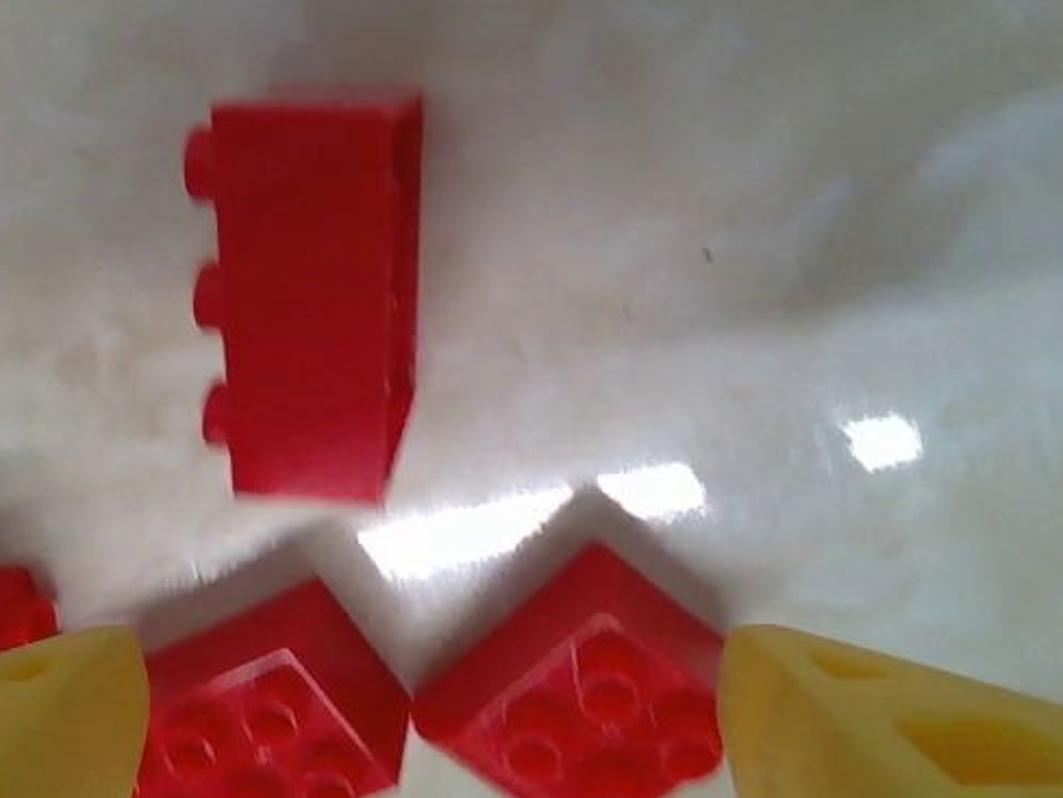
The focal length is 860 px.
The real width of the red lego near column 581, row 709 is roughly 4.1 centimeters.
